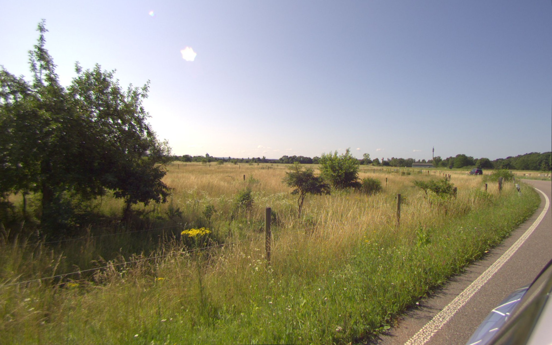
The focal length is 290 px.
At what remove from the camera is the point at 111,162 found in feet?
32.7

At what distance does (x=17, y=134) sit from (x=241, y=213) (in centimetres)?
770

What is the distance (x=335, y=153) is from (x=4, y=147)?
2191cm

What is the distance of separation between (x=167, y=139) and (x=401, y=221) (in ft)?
33.6

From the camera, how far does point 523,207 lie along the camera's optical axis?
993cm

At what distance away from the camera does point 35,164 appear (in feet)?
27.6

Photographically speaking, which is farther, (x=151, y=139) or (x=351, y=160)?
(x=351, y=160)

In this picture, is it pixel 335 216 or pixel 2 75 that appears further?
pixel 335 216

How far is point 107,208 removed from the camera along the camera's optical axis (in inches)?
535

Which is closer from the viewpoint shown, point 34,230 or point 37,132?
point 37,132

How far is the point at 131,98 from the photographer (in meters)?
9.88

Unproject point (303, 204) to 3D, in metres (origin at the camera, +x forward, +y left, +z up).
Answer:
(14.90, -1.61, -1.76)

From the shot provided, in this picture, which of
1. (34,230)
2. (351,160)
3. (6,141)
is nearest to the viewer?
(6,141)

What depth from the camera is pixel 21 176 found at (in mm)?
9557

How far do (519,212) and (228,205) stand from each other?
10.5 metres

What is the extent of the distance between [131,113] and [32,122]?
355 cm

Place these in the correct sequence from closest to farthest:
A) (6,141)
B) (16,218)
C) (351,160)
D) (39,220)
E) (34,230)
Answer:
(6,141) < (39,220) < (34,230) < (16,218) < (351,160)

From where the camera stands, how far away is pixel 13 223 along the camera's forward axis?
356 inches

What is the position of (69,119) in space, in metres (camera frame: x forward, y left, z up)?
(7.69, 5.47, 1.28)

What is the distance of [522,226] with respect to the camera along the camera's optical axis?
7.82 meters

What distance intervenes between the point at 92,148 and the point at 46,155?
45.8 inches

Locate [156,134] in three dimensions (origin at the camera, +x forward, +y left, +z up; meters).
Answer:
(12.76, 5.18, 1.51)

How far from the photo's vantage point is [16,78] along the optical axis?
27.3 ft
